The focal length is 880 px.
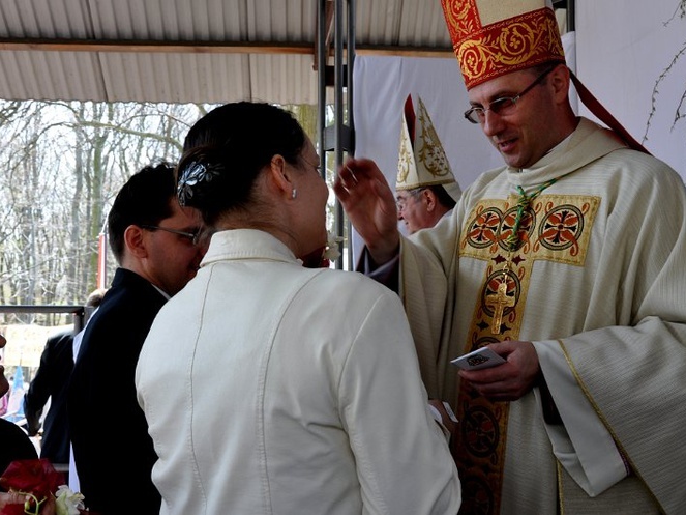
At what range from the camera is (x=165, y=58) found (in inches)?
251

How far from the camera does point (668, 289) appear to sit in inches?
78.4

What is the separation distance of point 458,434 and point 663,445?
1.78 ft

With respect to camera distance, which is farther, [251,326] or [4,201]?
[4,201]

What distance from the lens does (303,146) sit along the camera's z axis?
5.07 feet

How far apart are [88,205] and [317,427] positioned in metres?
11.2

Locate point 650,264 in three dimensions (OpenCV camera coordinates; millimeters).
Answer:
(713, 17, 2044)

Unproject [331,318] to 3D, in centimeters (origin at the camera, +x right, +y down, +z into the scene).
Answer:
(-2, 9, 131)

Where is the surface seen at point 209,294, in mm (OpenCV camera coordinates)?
(-220, 61, 1456)

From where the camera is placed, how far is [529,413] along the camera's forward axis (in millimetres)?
2126

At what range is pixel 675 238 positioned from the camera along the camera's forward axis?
2.05m

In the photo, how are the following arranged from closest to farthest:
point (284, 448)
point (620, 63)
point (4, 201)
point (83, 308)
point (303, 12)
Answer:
point (284, 448) < point (620, 63) < point (83, 308) < point (303, 12) < point (4, 201)

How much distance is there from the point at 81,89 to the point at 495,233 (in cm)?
483

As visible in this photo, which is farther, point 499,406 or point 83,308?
point 83,308

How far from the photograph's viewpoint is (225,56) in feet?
20.8

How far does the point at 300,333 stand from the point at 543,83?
4.20 feet

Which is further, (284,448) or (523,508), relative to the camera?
(523,508)

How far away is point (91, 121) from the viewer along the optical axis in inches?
459

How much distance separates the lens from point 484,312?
2.30 meters

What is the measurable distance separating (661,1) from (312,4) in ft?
9.58

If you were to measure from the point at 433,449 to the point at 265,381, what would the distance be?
0.27m

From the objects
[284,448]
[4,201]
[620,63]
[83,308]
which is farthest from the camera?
[4,201]

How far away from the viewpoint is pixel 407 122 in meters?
3.60
